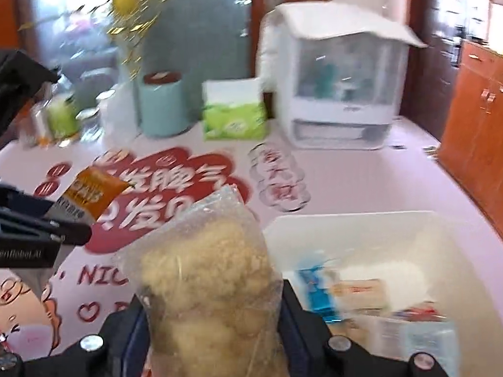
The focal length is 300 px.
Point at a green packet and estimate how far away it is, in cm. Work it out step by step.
Pixel: (222, 120)
Opposite edges: (202, 122), (266, 120)
Size in pixels = sqrt((266 - 202)^2 + (122 - 120)^2) = 64 px
Real size ≈ 13.3 cm
Distance = focal length * real size / size in pixels = 300 * 13.3 / 64 = 62.3 cm
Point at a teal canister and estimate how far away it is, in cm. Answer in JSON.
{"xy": [160, 92], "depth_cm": 58.2}
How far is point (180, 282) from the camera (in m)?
0.098
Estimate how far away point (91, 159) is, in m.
0.591
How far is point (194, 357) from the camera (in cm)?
9.1
